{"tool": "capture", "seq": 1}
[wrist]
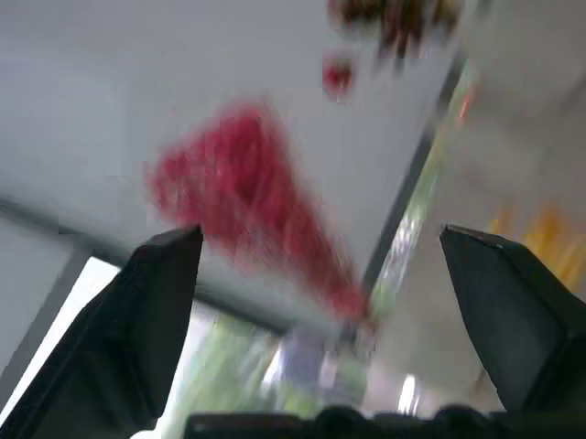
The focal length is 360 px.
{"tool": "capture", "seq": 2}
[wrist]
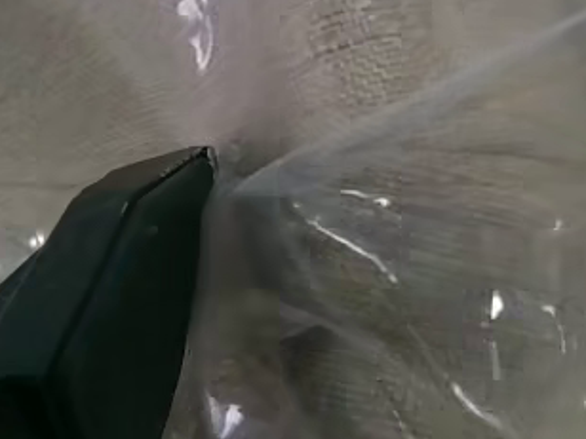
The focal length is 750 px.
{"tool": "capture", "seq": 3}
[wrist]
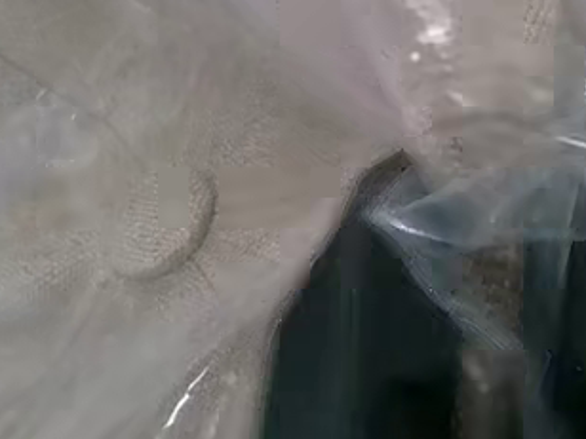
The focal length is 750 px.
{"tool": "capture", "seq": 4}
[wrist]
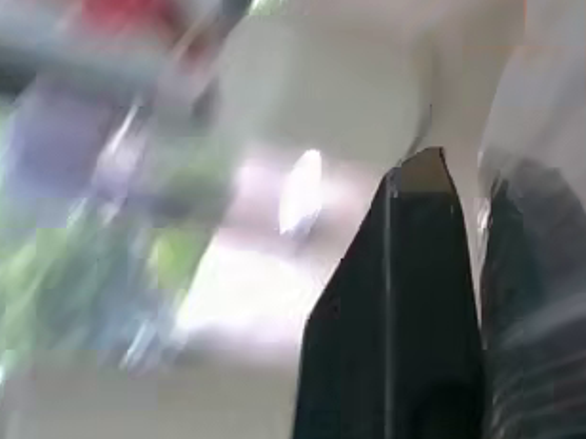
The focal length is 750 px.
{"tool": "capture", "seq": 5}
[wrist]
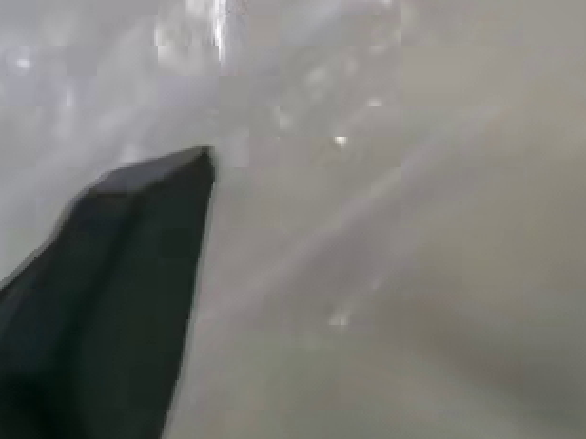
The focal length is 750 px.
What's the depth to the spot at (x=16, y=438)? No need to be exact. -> Roughly 3 inches
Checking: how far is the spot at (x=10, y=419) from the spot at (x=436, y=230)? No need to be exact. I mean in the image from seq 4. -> Roughly 9 inches
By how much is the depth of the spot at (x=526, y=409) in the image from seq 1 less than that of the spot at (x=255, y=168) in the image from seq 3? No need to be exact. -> 2 inches
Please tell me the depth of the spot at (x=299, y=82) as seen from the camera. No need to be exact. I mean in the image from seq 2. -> Roughly 4 inches
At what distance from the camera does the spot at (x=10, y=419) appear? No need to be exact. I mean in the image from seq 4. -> Roughly 10 inches
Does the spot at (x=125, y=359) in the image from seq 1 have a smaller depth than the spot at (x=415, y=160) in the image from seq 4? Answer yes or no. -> Yes
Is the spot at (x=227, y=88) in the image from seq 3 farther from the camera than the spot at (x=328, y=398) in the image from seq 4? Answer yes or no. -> Yes
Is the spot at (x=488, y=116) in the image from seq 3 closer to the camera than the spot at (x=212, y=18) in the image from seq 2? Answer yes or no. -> Yes
